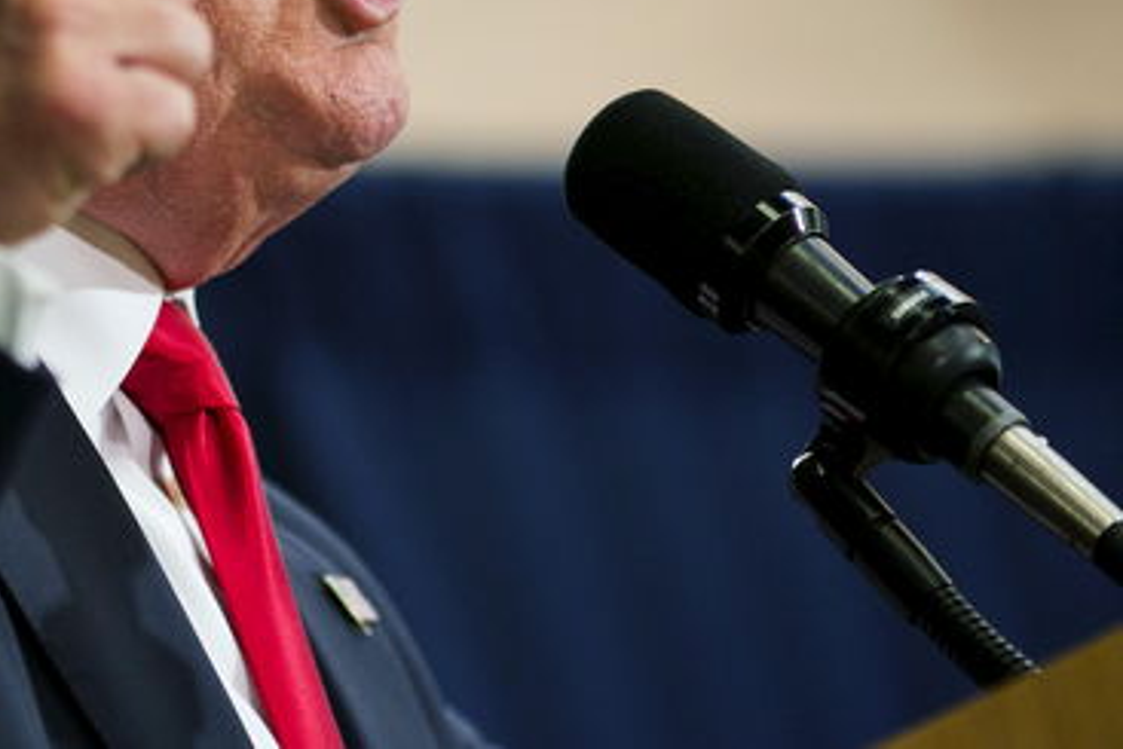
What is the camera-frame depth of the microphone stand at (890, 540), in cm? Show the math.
Edge pixels: (812, 438), (996, 686)
True span parallel to the image plane ≈ 11.0 cm
Apparent span = √((996 - 812)² + (686 - 438)²) = 309 px
Focal length ≈ 12980 px
Distance from the camera = focal length × true span / apparent span = 12980 × 11.0 / 309 = 462.1 cm
